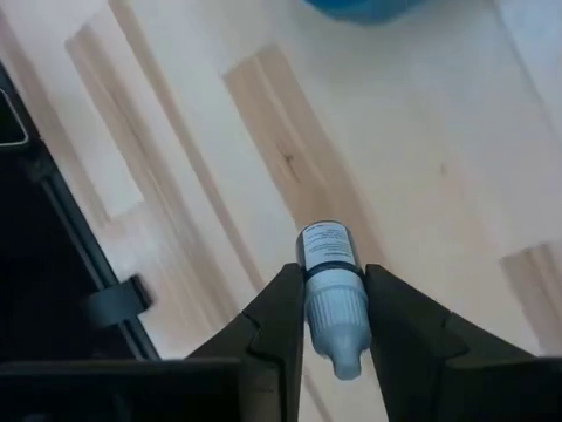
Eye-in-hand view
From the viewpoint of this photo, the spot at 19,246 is 29.3 centimeters away.
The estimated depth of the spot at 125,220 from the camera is 26.7 centimeters.
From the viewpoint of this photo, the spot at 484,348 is 5.9 centimeters away.
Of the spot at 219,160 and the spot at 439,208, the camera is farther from the spot at 219,160.
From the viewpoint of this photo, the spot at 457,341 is 6.2 centimeters away.
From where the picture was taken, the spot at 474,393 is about 4.9 centimeters away.
